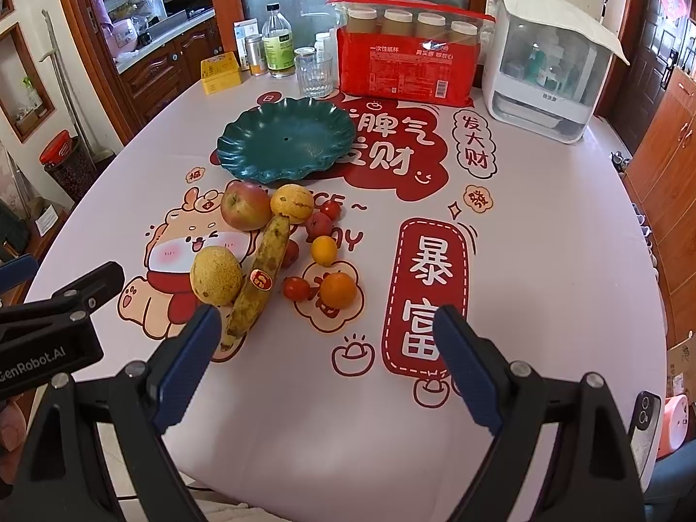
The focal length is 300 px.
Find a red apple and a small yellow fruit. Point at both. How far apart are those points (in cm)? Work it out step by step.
Red apple: at (246, 209), depth ≈ 35.5 cm
Small yellow fruit: at (292, 201), depth ≈ 36.1 cm
Gap in the image plane ≈ 5.7 cm
Depth gap = 36.1 − 35.5 = 0.6 cm
Total distance = √(gap in the image plane² + depth gap²) = √(5.7² + 0.6²) = 5.7 cm
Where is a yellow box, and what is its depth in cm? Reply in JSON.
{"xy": [222, 69], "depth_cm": 65.9}
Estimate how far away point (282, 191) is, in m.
0.371
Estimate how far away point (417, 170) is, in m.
0.450
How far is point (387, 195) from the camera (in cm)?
42.2
